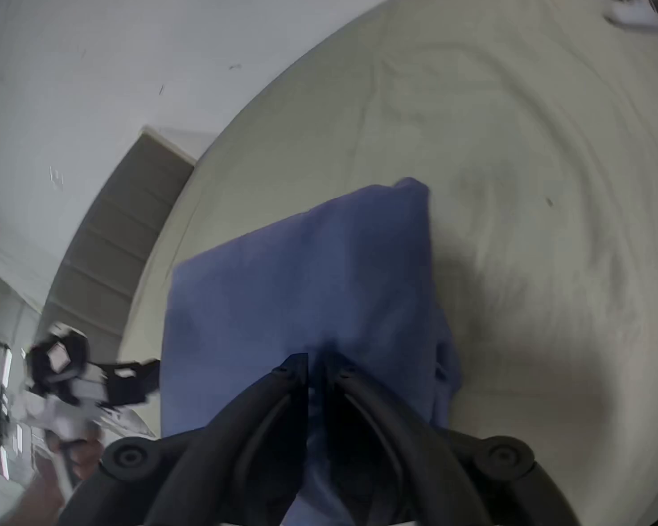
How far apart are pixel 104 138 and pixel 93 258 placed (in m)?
0.870

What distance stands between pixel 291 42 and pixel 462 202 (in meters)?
1.016

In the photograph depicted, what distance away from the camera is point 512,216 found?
107mm

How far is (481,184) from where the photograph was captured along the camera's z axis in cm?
12.4

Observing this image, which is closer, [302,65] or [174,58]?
[302,65]

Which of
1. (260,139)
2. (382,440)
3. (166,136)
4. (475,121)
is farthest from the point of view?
(166,136)

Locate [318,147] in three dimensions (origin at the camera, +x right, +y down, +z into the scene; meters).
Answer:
(-0.010, -0.131, 0.266)

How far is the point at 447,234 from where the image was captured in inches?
5.20

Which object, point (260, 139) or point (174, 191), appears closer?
point (260, 139)

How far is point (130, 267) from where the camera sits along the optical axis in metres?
0.821

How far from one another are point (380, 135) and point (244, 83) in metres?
1.008

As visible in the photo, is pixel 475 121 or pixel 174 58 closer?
pixel 475 121

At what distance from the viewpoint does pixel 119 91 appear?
756 mm

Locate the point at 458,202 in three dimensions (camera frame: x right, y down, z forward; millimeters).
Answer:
(76, -34, 133)

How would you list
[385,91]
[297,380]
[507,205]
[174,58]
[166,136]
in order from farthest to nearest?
1. [166,136]
2. [174,58]
3. [385,91]
4. [507,205]
5. [297,380]

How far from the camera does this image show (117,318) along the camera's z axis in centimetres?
72.1

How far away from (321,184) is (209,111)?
1.113 meters

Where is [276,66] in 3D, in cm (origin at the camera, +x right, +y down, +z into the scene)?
(-20.3, -79.3, 80.1)

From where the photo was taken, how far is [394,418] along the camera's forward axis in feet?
0.207

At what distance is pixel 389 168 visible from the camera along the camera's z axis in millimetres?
178

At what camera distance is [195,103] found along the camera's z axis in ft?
2.982

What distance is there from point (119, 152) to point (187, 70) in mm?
749

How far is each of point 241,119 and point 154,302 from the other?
0.739 m
